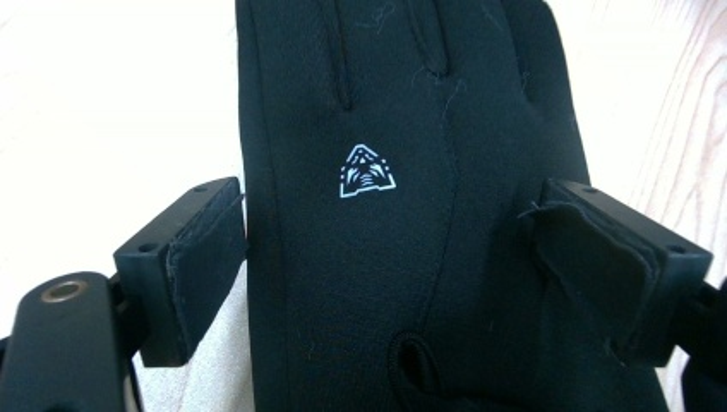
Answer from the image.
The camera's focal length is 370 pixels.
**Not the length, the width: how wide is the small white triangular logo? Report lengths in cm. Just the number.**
1.4

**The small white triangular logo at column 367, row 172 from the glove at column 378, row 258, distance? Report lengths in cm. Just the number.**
2.5

